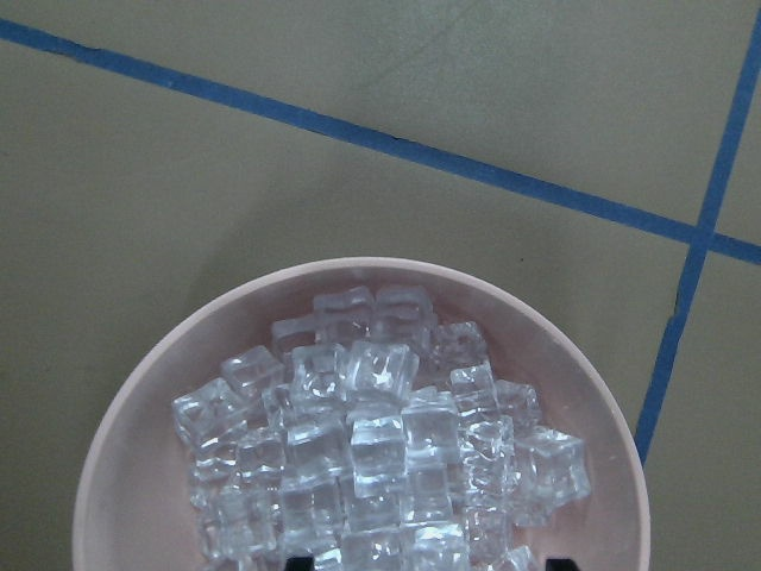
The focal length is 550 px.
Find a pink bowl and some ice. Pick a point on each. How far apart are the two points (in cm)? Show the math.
Pink bowl: pixel (133, 514), depth: about 21.7 cm
Ice: pixel (341, 314), depth: about 22.7 cm
Difference across the image: about 11.3 cm
Depth difference = 22.7 - 21.7 = 1.0 cm
Total distance = sqrt(difference across the image^2 + depth difference^2) = sqrt(11.3^2 + 1.0^2) = 11.3 cm
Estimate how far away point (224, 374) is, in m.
0.241
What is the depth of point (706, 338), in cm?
29.6
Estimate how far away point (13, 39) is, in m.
0.280
